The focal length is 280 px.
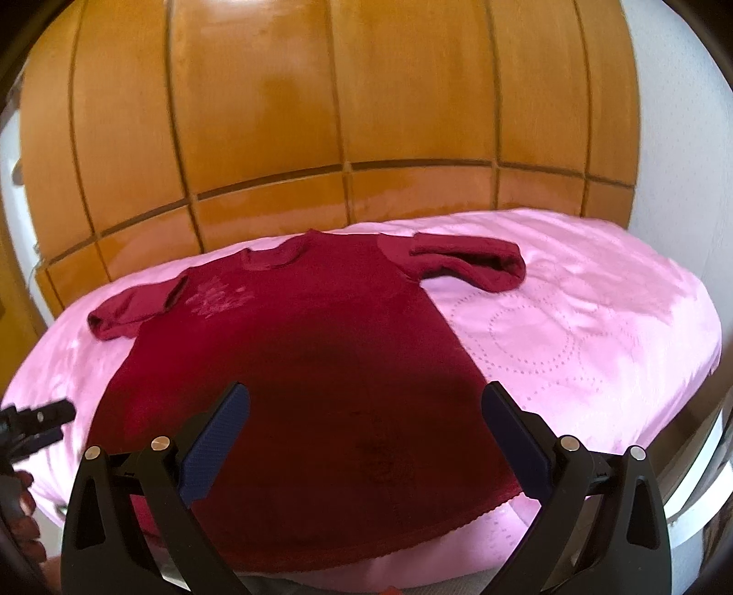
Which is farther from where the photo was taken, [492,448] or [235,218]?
[235,218]

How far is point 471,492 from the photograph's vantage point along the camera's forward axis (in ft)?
0.534

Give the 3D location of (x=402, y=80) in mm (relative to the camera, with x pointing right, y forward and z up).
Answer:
(74, 468, 491)

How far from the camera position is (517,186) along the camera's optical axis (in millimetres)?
666

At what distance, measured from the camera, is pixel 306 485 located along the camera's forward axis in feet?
0.574

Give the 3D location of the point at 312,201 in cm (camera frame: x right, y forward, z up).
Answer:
(-12.7, 61.4, 24.4)

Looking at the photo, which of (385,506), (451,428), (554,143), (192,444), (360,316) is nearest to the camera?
(192,444)

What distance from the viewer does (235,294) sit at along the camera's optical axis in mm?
403

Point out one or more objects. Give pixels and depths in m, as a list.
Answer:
- pink bedspread (596, 329): 0.302 m

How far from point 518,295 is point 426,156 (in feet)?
1.326

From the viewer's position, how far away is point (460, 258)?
0.428m

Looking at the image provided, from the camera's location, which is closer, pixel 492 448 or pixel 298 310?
pixel 492 448

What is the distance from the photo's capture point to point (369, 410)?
22.5 centimetres

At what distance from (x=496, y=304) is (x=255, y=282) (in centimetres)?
35.9

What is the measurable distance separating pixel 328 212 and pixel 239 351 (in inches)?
17.17

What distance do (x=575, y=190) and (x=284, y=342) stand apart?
0.948 m

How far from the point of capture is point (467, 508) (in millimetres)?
156

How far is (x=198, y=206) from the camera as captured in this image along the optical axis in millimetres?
566
